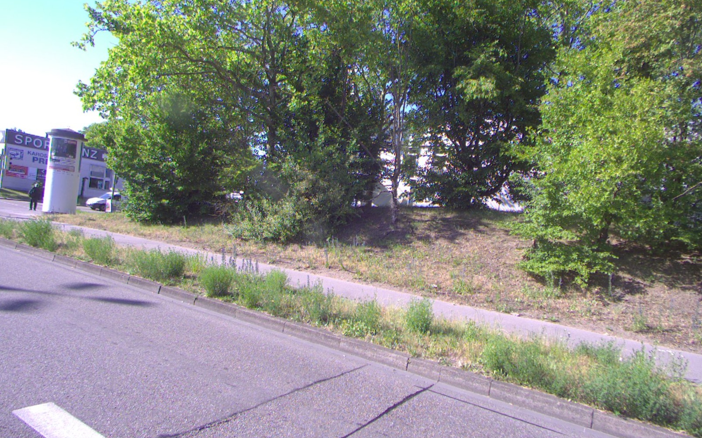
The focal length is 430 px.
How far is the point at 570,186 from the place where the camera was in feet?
35.0

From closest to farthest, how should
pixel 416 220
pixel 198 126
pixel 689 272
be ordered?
1. pixel 689 272
2. pixel 416 220
3. pixel 198 126

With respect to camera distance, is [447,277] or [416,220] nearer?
[447,277]

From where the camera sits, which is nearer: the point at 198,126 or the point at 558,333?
the point at 558,333

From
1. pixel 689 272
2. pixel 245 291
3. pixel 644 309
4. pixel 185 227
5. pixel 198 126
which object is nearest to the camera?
pixel 245 291

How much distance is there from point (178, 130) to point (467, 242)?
464 inches

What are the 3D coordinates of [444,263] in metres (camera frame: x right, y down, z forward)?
(2.51, 1.16, 11.45)

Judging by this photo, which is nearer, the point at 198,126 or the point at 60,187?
the point at 198,126

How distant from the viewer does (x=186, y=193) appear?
1700 cm

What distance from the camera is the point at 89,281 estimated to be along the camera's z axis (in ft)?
27.4

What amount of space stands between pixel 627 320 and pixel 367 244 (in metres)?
7.13

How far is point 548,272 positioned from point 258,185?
39.5ft

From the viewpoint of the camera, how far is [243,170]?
47.4ft

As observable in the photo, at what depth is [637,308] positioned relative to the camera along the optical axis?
8495 mm

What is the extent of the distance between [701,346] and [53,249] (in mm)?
13668

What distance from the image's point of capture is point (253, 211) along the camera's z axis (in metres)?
14.4

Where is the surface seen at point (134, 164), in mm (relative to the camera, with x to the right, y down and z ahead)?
(-8689, -2111, 17752)

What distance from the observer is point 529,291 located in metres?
9.49

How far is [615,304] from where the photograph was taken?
28.6ft

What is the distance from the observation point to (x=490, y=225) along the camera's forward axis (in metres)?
13.3

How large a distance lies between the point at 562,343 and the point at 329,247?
27.0 ft

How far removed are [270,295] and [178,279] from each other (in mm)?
2548

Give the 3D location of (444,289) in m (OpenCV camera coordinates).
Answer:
(2.18, 1.57, 9.90)
